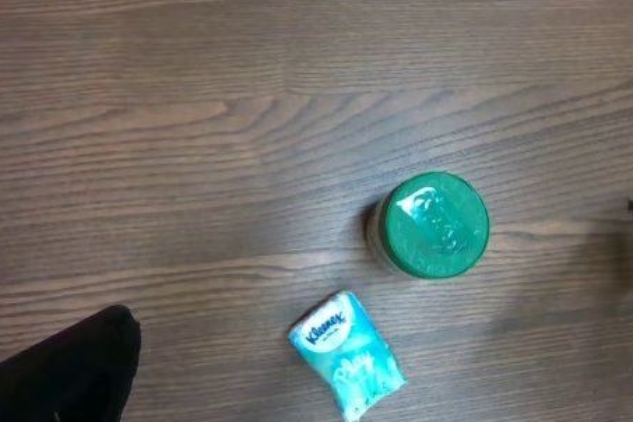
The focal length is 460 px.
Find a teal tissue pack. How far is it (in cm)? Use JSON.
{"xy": [338, 343], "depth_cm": 30.2}
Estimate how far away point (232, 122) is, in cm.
35.3
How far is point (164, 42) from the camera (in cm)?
35.7
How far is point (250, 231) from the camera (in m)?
0.339
